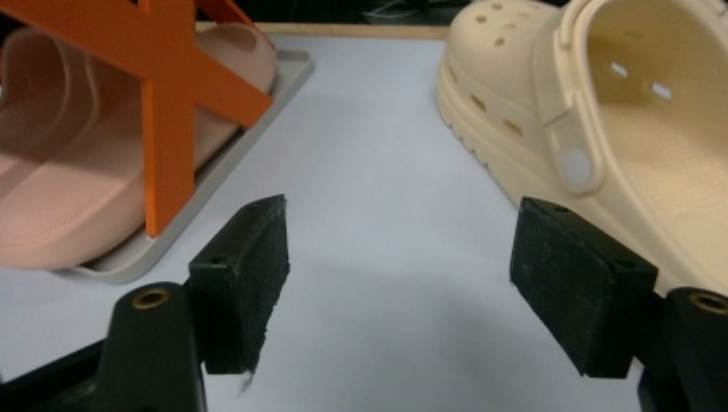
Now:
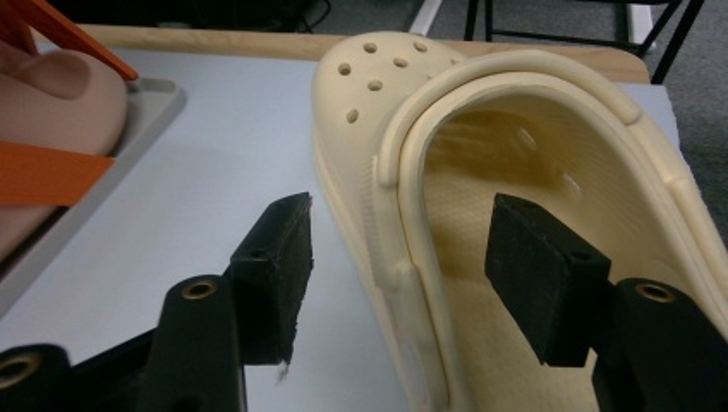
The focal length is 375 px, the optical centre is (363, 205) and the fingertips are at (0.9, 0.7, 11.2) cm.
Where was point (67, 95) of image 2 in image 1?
[246, 49]
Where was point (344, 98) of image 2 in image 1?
[486, 35]
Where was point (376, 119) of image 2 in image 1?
[521, 39]
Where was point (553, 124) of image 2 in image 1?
[657, 32]
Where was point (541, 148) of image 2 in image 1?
[632, 72]
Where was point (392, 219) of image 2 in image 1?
[568, 67]
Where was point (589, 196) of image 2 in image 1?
[679, 92]
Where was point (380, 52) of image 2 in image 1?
[506, 8]
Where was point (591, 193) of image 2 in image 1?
[681, 88]
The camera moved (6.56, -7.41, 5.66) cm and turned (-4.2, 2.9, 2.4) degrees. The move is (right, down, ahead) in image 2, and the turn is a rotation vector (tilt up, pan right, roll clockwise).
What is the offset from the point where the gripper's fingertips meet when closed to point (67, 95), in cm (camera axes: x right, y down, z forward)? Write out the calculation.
Same point in image 1: (246, 49)
Lens distortion: small
Without the rotation = (246, 49) rotated by (4.2, -2.9, -2.4) degrees = (213, 18)
Parallax in x = 213 − 67 = 146 px
Pixels from centre = 213 − 363 = -150 px
Depth = (focal length × move right − pixels from centre × move ahead) / parallax = (375 × 6.56 − (-150) × 5.66) / 146 = (2460 − (-849)) / 146 = 3309 / 146 = 22.7 cm
Right of the camera ≈ -18.1 cm
Down from the camera ≈ -6.8 cm
From the fingertips = (right, down, depth) − fingertips = (-18.1, -6.8, 22.7) − (0.9, 0.7, 11.2) = (-19.0, -7.5, 11.5) cm
Between the fingers? no
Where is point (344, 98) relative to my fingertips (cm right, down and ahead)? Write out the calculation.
Same point in image 1: (486, 35)
Lens distortion: small
Without the rotation = (486, 35) rotated by (4.2, -2.9, -2.4) degrees = (462, -1)
Parallax in x = 462 − 344 = 118 px
Pixels from centre = 462 − 363 = 99 px
Depth = (focal length × move right − pixels from centre × move ahead) / parallax = (375 × 6.56 − 99 × 5.66) / 118 = (2460 − 560.34) / 118 = 1899.66 / 118 = 16.1 cm
Right of the camera = (x − centre x) × depth / focal length = (344 − 363) × 16.1 / 375 = -0.8 cm
Down from the camera = (y − centre y) × depth / focal length = (98 − 205) × 16.1 / 375 = -4.6 cm
From the fingertips = (right, down, depth) − fingertips = (-0.8, -4.6, 16.1) − (0.9, 0.7, 11.2) = (-1.7, -5.3, 4.9) cm
Between the fingers? no
